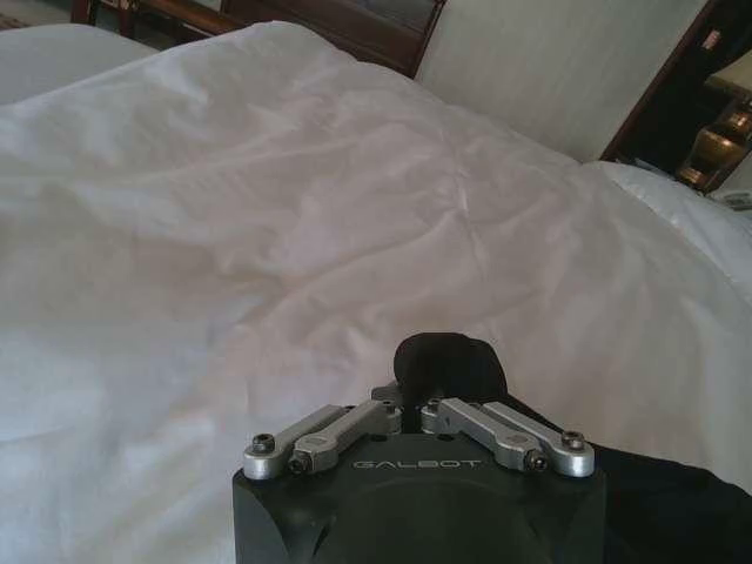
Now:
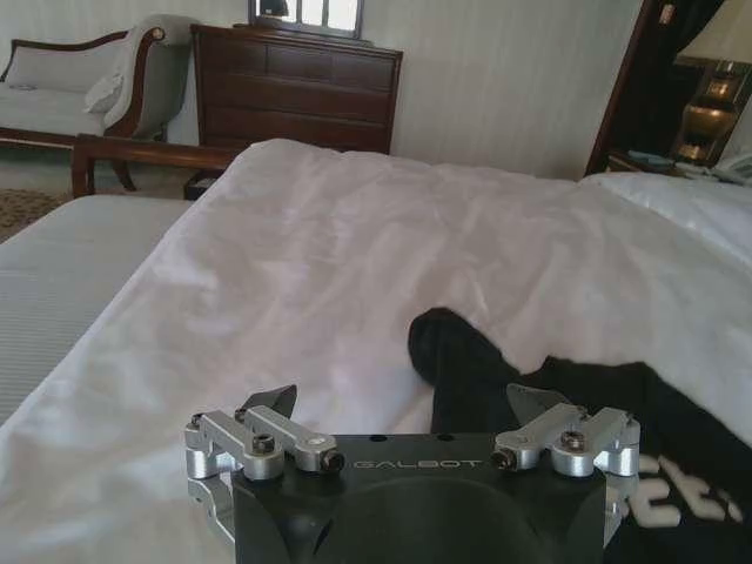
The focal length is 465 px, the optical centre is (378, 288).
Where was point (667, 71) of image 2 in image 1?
[694, 96]
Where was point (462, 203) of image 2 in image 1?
[467, 135]
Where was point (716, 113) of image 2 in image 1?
[727, 143]
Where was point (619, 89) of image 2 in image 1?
[644, 103]
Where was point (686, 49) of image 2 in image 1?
[722, 72]
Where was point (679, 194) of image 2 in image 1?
[673, 193]
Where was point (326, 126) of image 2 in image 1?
[350, 50]
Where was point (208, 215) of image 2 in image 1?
[211, 52]
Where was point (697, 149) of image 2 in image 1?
[698, 175]
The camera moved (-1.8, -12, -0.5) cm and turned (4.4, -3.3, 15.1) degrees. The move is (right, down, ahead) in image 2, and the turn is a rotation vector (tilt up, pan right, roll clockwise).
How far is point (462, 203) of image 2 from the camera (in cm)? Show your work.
Same point in image 1: (467, 135)
Lens distortion: small
Without the rotation = (467, 135) rotated by (-4.4, 3.3, -15.1) degrees = (454, 151)
Parallax in y = 151 − 203 = -52 px
Pixels from centre = 151 − 288 = -137 px
Depth = (focal length × move down − pixels from centre × move ahead) ÷ parallax = (465 × (-12) − (-137) × (-0.5)) ÷ (-52) = (-5580 − 68.5) ÷ (-52) = -5648.5 ÷ (-52) = 108.6 cm
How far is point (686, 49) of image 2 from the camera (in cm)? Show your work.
Same point in image 1: (722, 72)
Lens distortion: small
Without the rotation = (722, 72) rotated by (-4.4, 3.3, -15.1) degrees = (685, 21)
Parallax in y = 21 − 49 = -28 px
Pixels from centre = 21 − 288 = -267 px
Depth = (focal length × move down − pixels from centre × move ahead) ÷ parallax = (465 × (-12) − (-267) × (-0.5)) ÷ (-28) = (-5580 − 133.5) ÷ (-28) = -5713.5 ÷ (-28) = 204.1 cm
